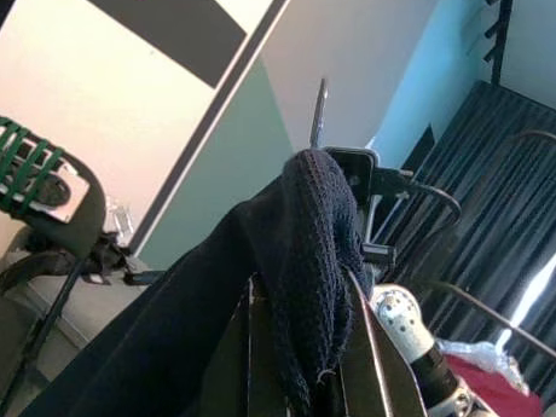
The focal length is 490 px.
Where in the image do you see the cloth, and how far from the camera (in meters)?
[316,232], 0.085 meters

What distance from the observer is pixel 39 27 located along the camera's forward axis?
99.1 cm

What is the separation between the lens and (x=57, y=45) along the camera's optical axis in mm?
1043

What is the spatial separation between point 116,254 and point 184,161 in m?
0.437

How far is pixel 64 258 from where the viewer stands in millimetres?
1188

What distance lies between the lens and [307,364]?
7.5cm

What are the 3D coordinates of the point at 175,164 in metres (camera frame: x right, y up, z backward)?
(-0.346, 0.146, -1.604)

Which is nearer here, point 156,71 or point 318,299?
point 318,299

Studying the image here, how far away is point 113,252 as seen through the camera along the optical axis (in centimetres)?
131.4

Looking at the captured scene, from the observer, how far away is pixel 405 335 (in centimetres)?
41.1

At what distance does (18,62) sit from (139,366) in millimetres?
1085

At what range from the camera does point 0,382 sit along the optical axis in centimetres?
77.0

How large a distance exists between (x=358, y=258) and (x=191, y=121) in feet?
4.972

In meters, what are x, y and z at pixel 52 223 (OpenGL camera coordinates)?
(-0.450, -0.029, -0.938)

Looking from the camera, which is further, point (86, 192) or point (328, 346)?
point (86, 192)

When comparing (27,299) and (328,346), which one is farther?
(27,299)

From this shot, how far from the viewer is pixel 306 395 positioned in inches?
2.83
